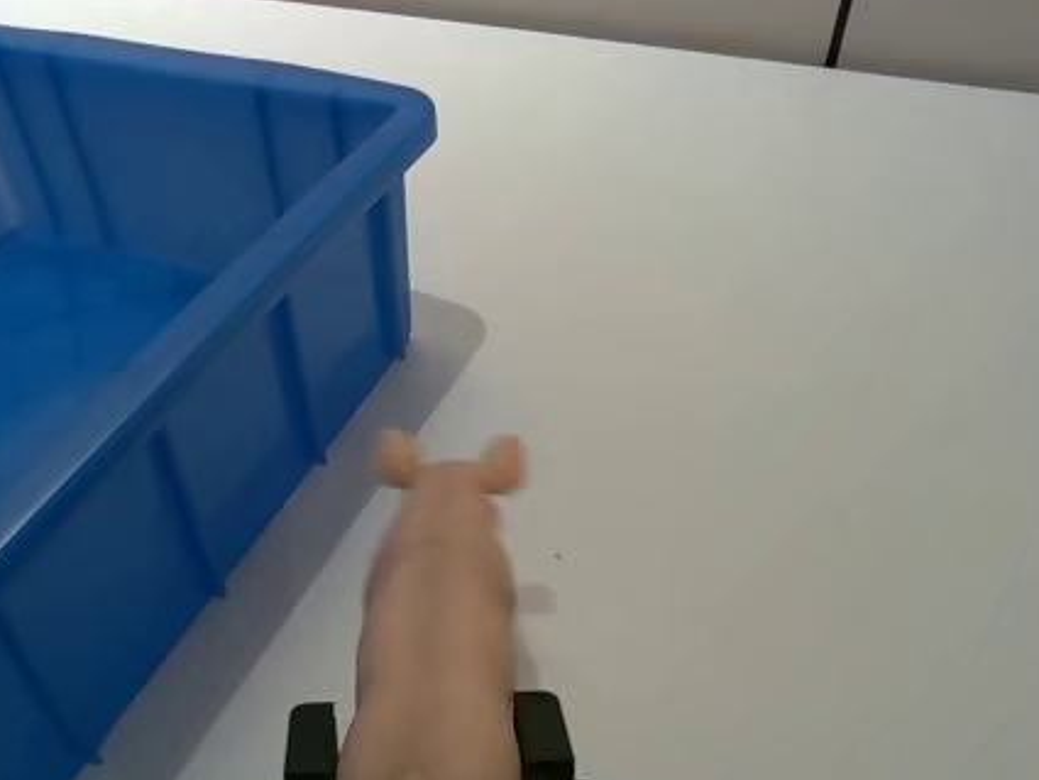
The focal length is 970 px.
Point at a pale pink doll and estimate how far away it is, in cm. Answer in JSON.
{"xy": [441, 636], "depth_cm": 16.8}
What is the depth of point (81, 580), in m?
0.178
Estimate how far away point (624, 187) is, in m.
0.345
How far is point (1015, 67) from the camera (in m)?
0.374
